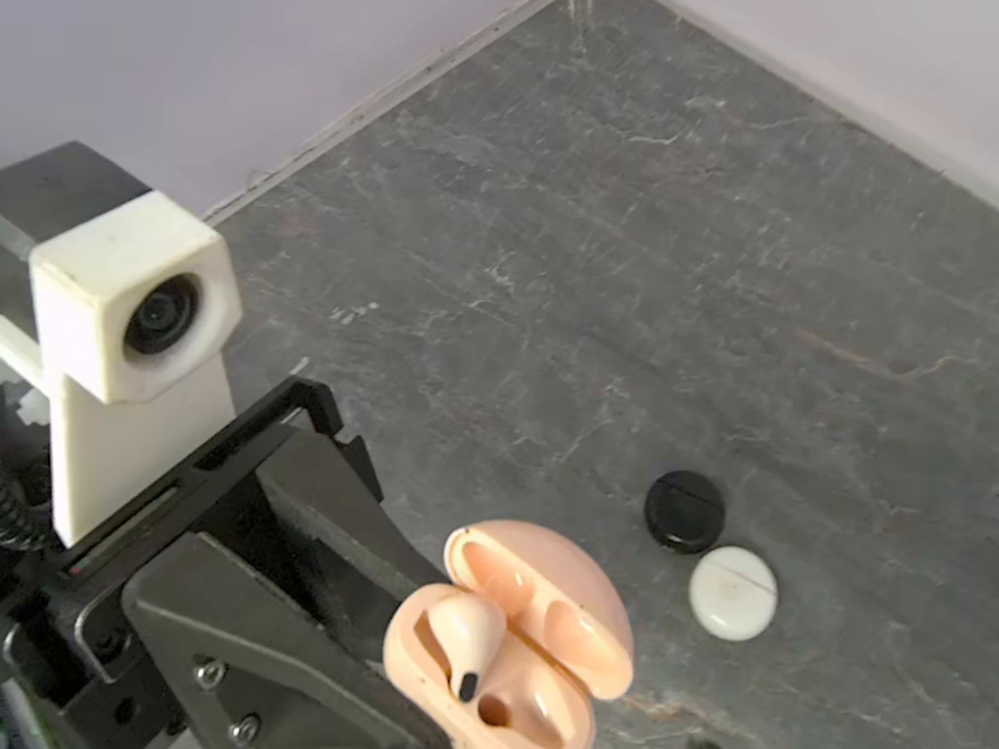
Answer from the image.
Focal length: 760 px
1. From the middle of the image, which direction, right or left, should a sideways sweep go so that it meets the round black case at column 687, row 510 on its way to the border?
right
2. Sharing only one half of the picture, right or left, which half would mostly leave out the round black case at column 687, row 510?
left
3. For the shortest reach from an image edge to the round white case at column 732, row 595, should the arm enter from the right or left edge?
right
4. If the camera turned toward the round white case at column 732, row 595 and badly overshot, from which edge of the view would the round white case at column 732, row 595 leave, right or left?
left
